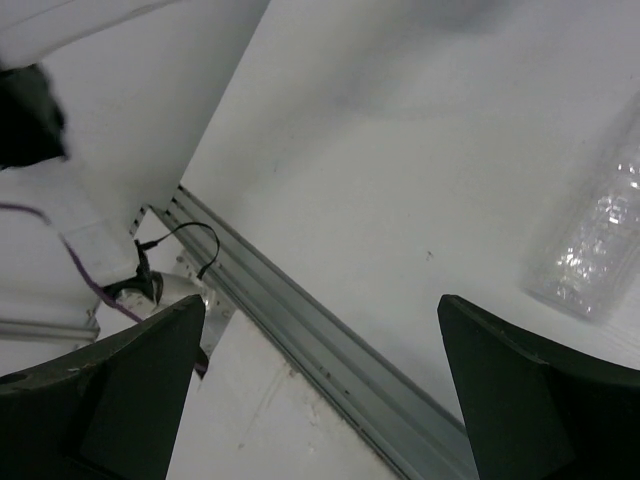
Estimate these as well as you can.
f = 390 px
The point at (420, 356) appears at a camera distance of 0.381 metres.
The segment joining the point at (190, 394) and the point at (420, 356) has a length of 0.376 metres.
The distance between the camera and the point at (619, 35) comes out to 0.342 metres.
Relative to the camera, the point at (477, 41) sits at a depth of 0.431 metres.
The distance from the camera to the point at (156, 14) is 0.736 metres.
